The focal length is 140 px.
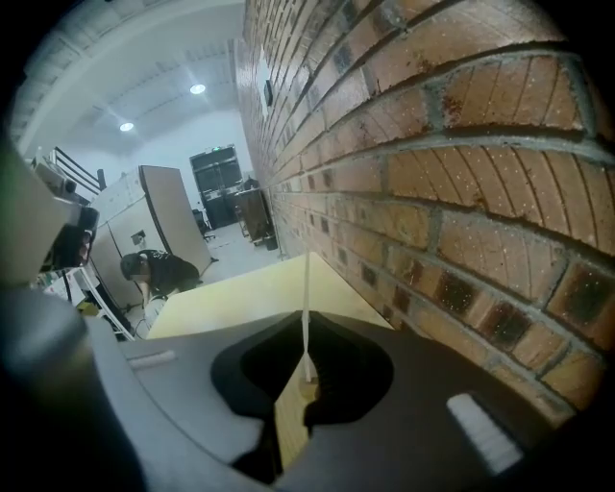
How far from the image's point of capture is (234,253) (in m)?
2.701

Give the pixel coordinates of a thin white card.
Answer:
[307, 278]

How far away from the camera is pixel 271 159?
852 millimetres

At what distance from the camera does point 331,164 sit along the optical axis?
26.9cm

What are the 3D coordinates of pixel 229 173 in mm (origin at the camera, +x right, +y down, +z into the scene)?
(-2892, -2451, 4656)

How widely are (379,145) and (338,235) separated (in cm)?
21.6

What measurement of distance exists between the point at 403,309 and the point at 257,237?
266.6cm

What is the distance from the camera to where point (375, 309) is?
27.2 centimetres

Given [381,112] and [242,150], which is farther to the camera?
[242,150]

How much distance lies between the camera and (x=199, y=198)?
14.504 ft

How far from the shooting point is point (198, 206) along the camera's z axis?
446.9 centimetres

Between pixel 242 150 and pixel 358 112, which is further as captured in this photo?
pixel 242 150

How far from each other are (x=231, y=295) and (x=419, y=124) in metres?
0.538

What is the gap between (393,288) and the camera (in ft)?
0.677

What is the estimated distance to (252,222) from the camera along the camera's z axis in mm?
2494

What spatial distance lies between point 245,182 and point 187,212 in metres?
1.770

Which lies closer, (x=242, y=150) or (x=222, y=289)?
(x=222, y=289)

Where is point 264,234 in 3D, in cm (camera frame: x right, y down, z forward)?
(-80.1, -10.0, 260.5)
